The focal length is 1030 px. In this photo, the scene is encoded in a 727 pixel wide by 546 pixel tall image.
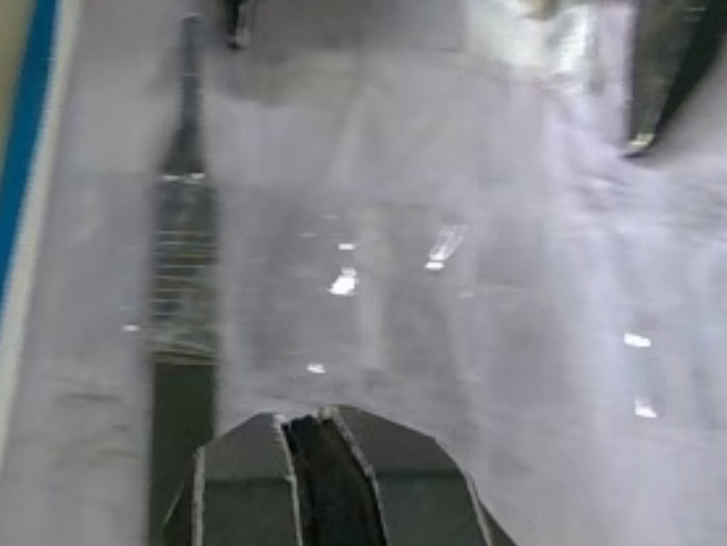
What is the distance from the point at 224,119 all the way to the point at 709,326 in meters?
0.09

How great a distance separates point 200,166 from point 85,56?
0.03 metres

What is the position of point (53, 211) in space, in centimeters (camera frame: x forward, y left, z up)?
(16.4, 5.0, 1.0)

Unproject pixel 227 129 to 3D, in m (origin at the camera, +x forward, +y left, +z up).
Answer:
(0.178, 0.024, 0.024)

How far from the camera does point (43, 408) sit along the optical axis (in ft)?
0.49

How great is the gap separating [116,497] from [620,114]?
11.3cm

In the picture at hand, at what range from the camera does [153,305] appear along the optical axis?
0.529 feet

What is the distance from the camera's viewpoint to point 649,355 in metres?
0.18

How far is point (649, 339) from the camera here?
178 millimetres

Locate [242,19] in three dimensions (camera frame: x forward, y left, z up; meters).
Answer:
(0.183, 0.021, 0.044)

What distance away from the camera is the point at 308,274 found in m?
0.17

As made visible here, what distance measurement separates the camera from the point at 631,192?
7.47 inches

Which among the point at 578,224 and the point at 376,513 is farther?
the point at 578,224

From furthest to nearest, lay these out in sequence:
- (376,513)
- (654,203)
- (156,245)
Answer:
(654,203) > (156,245) > (376,513)

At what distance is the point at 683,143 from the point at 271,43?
2.97 inches

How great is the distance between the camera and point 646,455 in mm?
168

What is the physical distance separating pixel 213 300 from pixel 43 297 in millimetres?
27

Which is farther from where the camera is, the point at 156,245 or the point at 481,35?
the point at 481,35

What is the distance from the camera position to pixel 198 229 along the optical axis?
6.64 inches

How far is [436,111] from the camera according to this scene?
0.618 ft

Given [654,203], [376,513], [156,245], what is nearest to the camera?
[376,513]

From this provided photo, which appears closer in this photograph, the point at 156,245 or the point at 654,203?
the point at 156,245

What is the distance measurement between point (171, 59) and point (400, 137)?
0.04 metres
